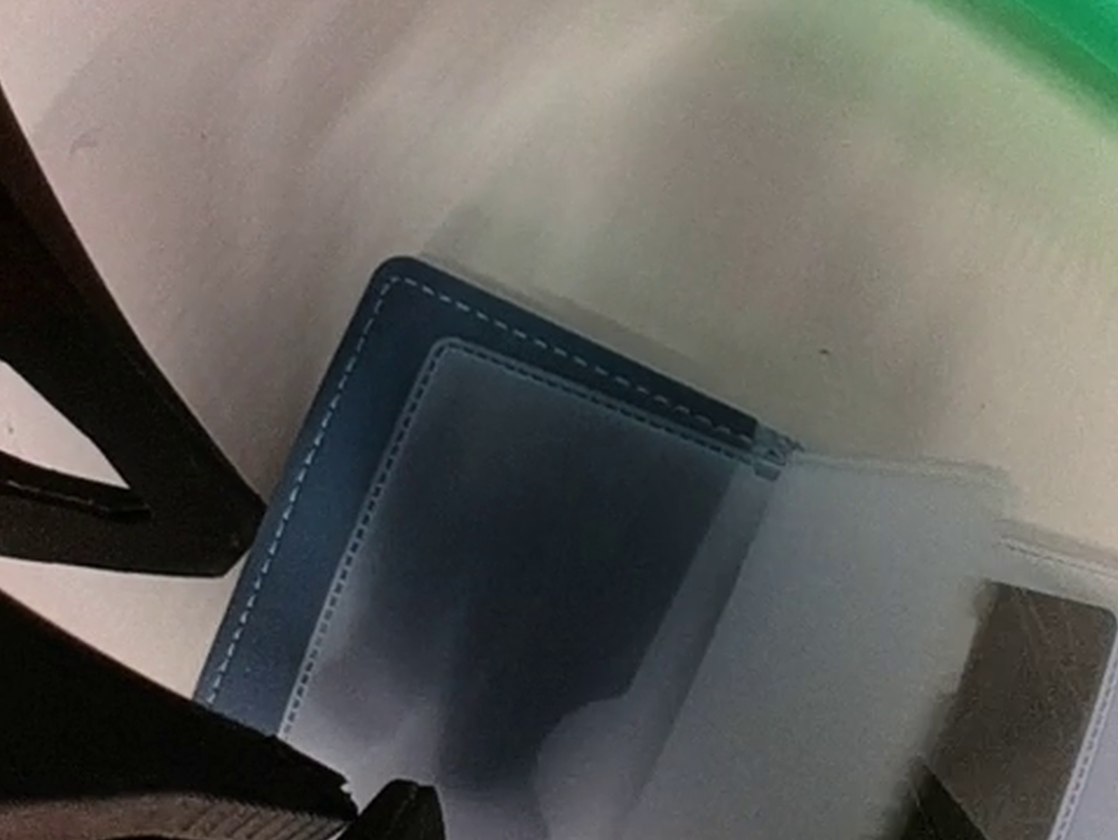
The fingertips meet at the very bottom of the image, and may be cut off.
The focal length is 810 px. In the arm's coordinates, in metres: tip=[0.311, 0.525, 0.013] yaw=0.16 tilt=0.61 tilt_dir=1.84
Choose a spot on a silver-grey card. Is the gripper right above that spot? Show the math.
Silver-grey card: pixel (1034, 696)
Going straight down, the gripper lands at: (636, 806)
Offset right in the image ≈ 0.057 m
Offset up in the image ≈ 0.011 m
Image right, in the arm's axes = (cos(yaw), sin(yaw)) = (cos(0.16), sin(0.16)) = (0.987, 0.159)
Image up, in the arm's axes = (-sin(yaw), cos(yaw)) = (-0.159, 0.987)
Move = offset right × image right + offset up × image up = 0.057 × (0.987, 0.159) + 0.011 × (-0.159, 0.987) = (0.055, 0.020) m
Target = tip + move = (0.311, 0.525) + (0.055, 0.020) = (0.366, 0.545) m
Length of the move = √(0.055² + 0.020²) = 0.059 m
Lined up (within 0.02 m)? 0.059 ≥ 0.02, so no
